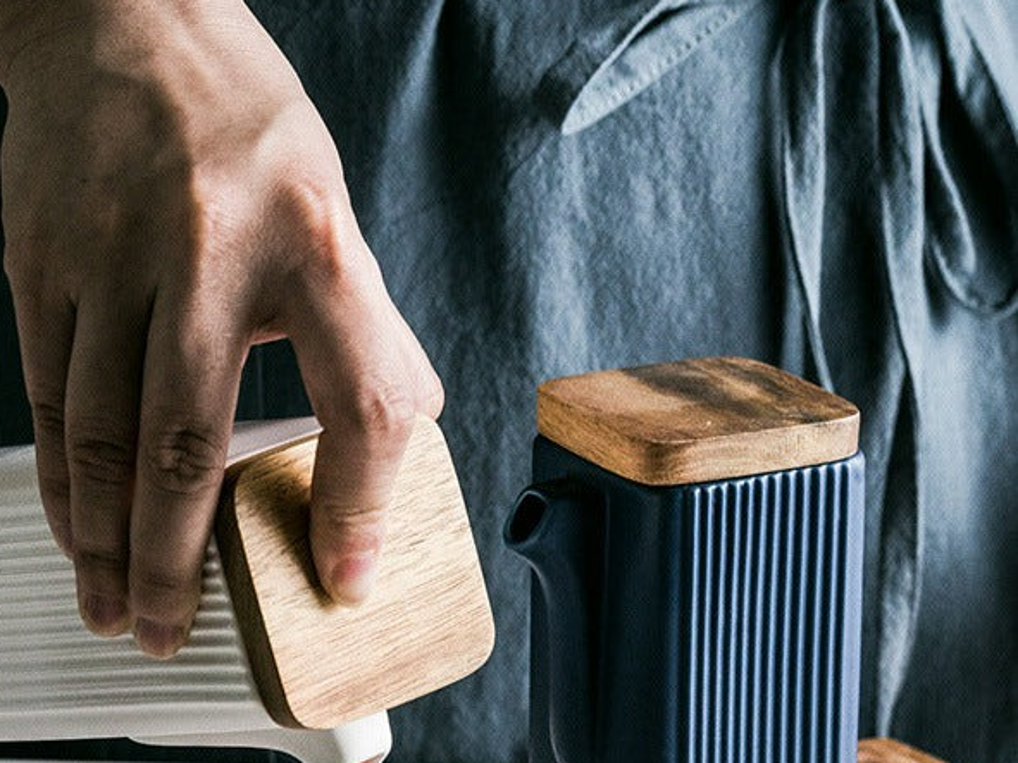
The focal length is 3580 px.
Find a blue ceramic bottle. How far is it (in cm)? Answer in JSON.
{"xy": [693, 676], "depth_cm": 79.9}
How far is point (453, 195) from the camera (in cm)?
99.0
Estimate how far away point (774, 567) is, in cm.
80.5
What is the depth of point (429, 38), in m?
0.975
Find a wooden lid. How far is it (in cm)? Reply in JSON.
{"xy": [695, 421], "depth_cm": 80.0}
